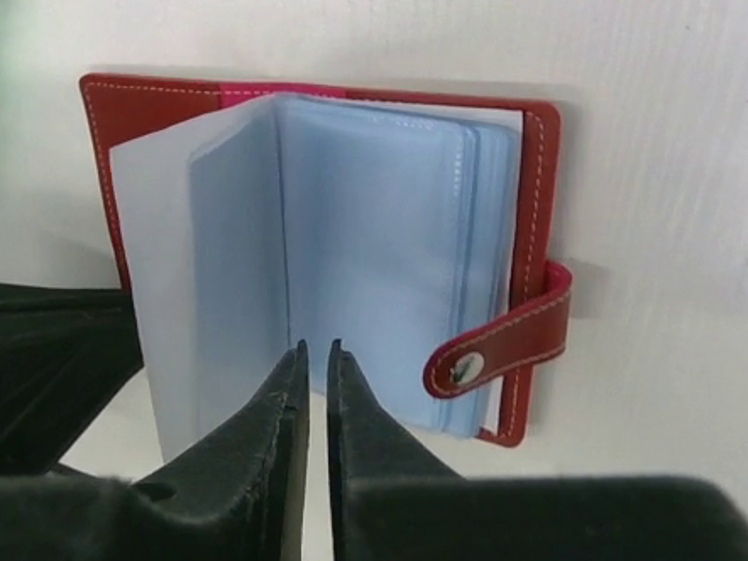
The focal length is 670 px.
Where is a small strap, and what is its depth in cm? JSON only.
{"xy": [528, 337], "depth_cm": 16.8}
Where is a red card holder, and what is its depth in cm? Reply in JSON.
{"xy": [129, 108], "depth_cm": 22.2}
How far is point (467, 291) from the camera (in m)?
0.182
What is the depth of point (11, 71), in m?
0.244
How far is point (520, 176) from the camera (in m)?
0.169
